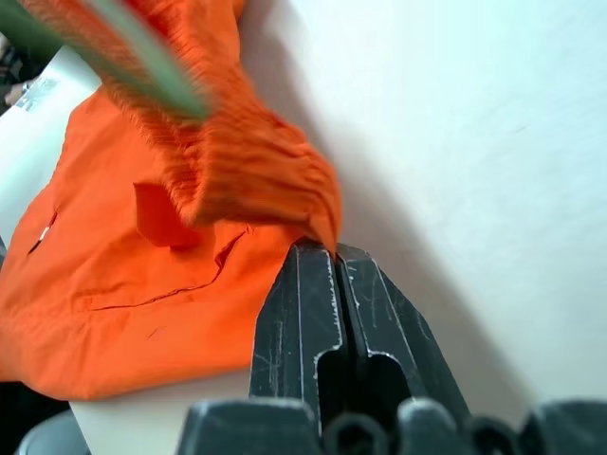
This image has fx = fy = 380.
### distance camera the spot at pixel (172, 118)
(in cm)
8.8 centimetres

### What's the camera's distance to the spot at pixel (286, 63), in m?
0.219 metres

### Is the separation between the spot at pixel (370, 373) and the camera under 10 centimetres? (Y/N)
Y

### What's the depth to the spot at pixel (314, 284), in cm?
6.9 centimetres

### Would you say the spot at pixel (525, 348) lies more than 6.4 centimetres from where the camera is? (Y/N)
Y

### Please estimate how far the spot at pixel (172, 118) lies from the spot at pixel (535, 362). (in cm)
11.3 centimetres

